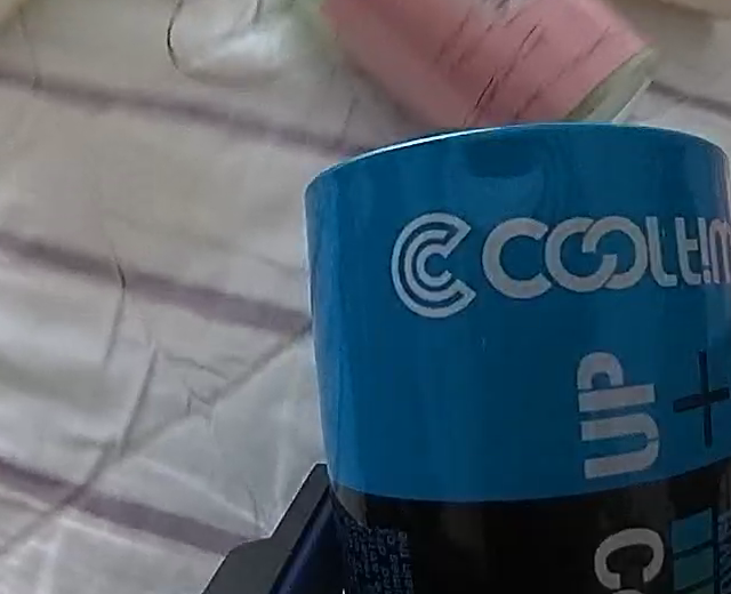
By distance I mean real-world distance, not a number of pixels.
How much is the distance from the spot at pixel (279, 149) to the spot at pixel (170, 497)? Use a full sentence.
The actual distance between the spot at pixel (279, 149) and the spot at pixel (170, 497) is close to 4.5 in.

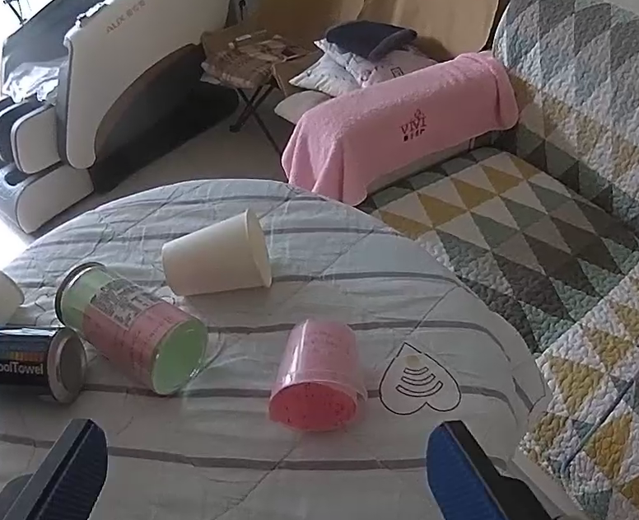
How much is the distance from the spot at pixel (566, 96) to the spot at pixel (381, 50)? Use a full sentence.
The actual distance between the spot at pixel (566, 96) and the spot at pixel (381, 50) is close to 22.3 in.

